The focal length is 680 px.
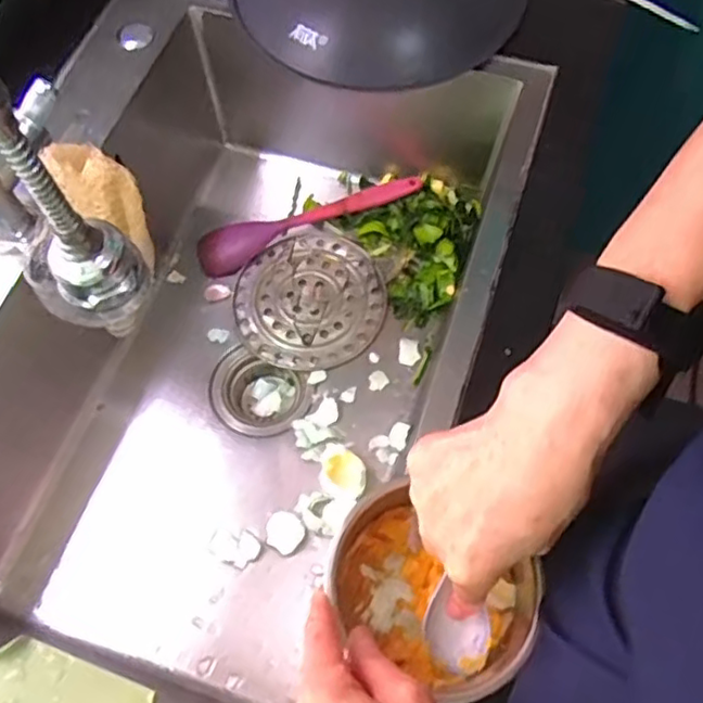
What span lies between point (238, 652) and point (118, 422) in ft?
0.877

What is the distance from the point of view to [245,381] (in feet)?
2.463

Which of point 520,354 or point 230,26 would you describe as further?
point 230,26

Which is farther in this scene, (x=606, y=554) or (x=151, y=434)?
(x=151, y=434)

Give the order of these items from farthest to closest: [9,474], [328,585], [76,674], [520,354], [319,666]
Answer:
1. [9,474]
2. [520,354]
3. [76,674]
4. [328,585]
5. [319,666]

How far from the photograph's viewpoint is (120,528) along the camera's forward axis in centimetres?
67.0

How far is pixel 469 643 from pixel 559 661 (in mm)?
100

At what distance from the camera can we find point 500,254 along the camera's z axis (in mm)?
561

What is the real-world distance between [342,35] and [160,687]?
0.612 m

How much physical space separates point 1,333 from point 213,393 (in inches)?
8.41

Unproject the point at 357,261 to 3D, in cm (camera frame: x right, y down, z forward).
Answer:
(0.7, -10.2, 77.7)

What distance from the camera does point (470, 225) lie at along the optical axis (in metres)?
0.775

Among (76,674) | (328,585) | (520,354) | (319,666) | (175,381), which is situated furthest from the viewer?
(175,381)

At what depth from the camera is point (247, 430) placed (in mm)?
709

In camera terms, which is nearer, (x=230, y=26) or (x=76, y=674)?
(x=76, y=674)

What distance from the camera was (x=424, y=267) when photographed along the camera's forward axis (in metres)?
0.767

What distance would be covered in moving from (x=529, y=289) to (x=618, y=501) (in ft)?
0.782

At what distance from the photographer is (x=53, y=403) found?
0.698 meters

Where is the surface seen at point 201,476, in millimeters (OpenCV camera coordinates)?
(-152, 127, 692)

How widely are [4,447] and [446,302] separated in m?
0.477

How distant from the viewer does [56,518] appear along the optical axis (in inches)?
26.49

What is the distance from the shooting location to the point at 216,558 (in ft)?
2.139

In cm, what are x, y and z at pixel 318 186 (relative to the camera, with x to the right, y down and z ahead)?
(-4.0, -20.1, 83.1)
